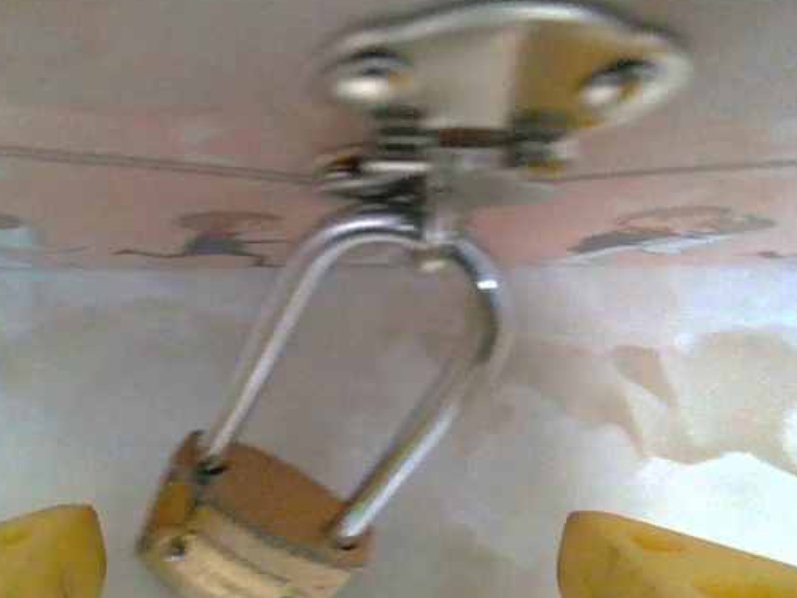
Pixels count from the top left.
Looking at the image, does the padlock located at <250, 546> sit to the right of the end effector? Yes or no?
No.
